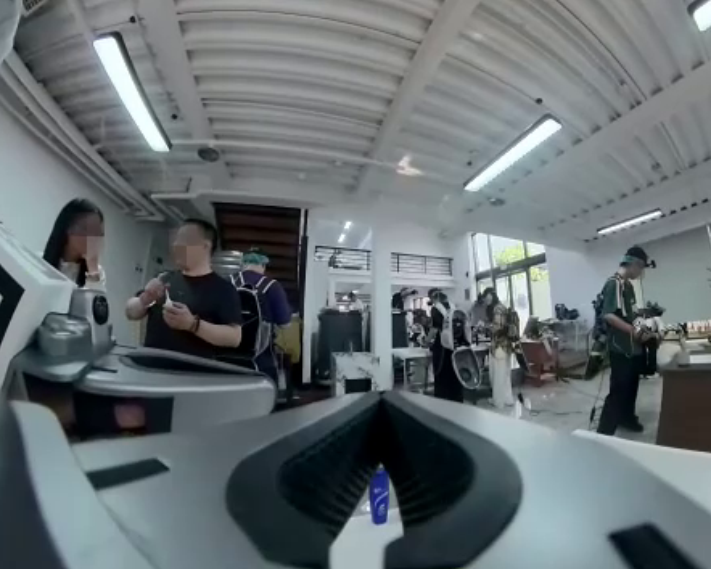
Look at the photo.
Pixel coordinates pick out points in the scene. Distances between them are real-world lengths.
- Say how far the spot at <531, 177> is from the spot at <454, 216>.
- About 1.36 m.
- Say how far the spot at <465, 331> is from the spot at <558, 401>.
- About 1.92 m.
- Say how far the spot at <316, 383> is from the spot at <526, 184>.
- About 3.91 m.
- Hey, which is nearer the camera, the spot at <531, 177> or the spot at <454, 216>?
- The spot at <531, 177>.
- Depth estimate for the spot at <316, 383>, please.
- About 3.11 m.
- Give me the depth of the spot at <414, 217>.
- About 3.42 m.
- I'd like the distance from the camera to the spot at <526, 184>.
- About 2.63 m.
